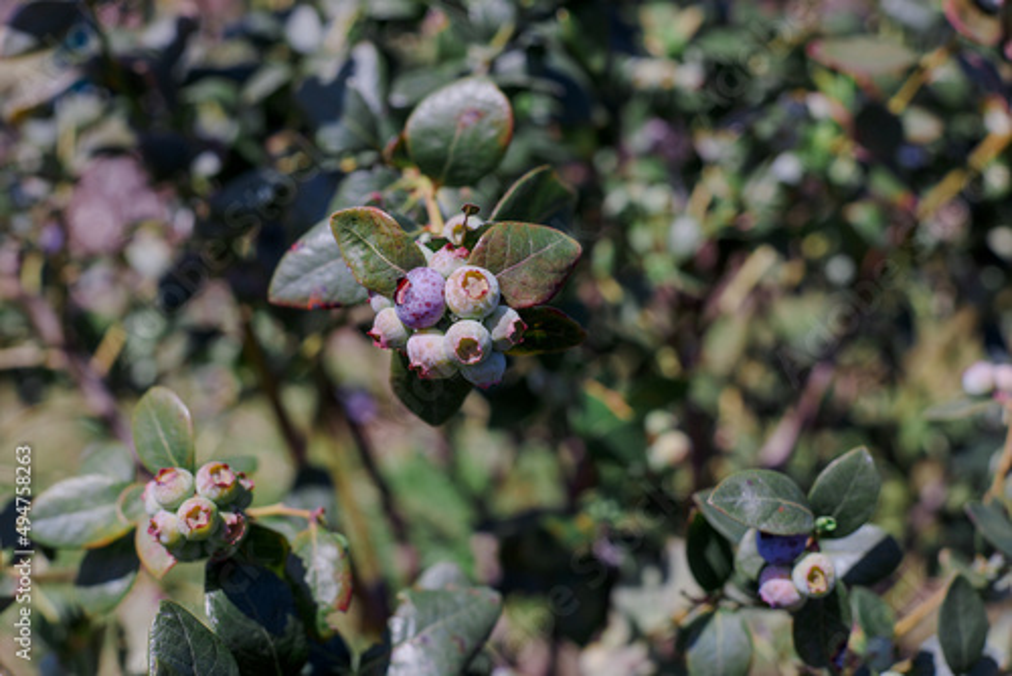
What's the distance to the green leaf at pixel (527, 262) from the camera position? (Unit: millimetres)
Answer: The green leaf at pixel (527, 262) appears at a camera distance of 290mm.
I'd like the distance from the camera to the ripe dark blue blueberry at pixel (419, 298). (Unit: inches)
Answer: In camera coordinates, the ripe dark blue blueberry at pixel (419, 298) has a depth of 11in.
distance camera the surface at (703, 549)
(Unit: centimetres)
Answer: The surface at (703, 549) appears at a camera distance of 36cm.
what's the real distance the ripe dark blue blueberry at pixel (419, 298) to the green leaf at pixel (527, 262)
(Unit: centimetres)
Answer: The direct distance between the ripe dark blue blueberry at pixel (419, 298) and the green leaf at pixel (527, 262) works out to 3cm.
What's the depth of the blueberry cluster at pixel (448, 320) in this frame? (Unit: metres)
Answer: The blueberry cluster at pixel (448, 320) is at a depth of 0.29m.
